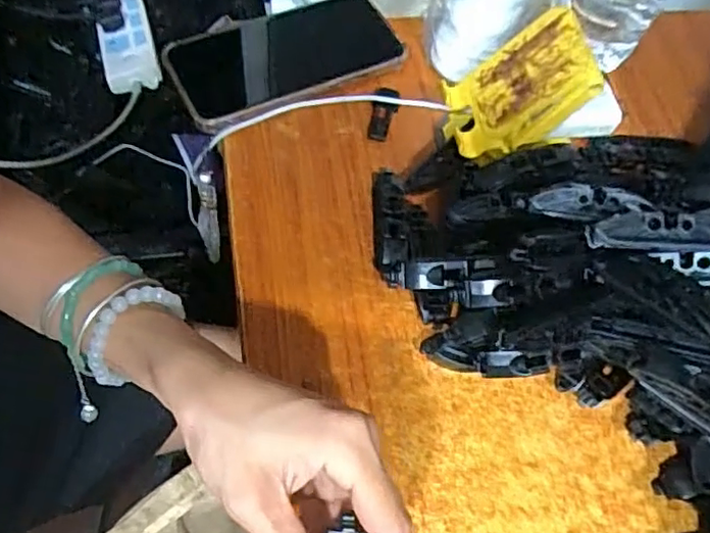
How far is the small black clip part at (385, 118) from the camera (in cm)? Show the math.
Endpoints: (388, 88), (378, 142)
Real span ~ 4.0 cm
Span in the image = sqrt((388 - 378)**2 + (142 - 88)**2) = 55 px
Focal length ~ 630 px
Distance = focal length * real span / span in the image = 630 * 4.0 / 55 = 45.8 cm
